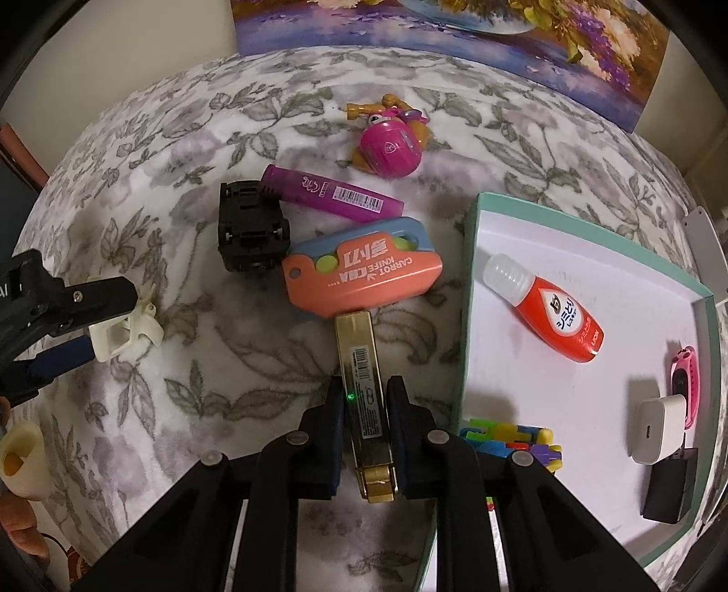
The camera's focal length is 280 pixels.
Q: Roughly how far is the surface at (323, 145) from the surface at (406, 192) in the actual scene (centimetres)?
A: About 7.1 centimetres
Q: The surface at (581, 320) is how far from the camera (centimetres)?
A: About 10.5 centimetres
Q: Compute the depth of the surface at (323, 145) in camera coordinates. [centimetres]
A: About 16.7 centimetres
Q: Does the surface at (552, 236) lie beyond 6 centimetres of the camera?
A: Yes
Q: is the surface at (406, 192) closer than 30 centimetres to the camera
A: Yes
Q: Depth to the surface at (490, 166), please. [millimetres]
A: About 155 millimetres
